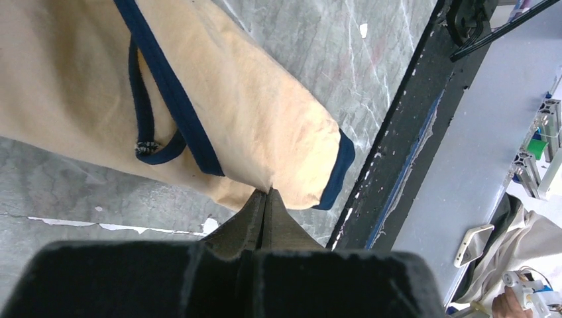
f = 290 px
How far is the fabric seen at [236, 124] from the end of the gripper fingers in centimetres? Use a full sentence.
From the fingertips, the distance to the fabric seen at [236, 124] comes to 4.1 centimetres.

